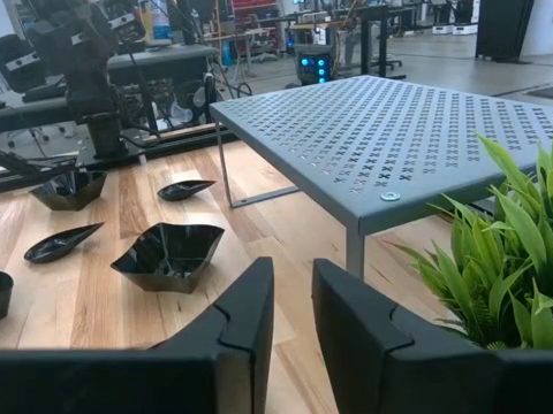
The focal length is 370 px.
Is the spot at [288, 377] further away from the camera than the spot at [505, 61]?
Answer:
no
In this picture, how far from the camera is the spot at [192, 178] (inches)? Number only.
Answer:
25.0
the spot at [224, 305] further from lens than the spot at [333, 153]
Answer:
no
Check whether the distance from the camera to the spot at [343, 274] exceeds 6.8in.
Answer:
no
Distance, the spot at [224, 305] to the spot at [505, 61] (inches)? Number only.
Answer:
240.2
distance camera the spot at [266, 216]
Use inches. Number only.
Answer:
18.6
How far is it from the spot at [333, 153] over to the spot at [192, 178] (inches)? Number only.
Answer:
15.9
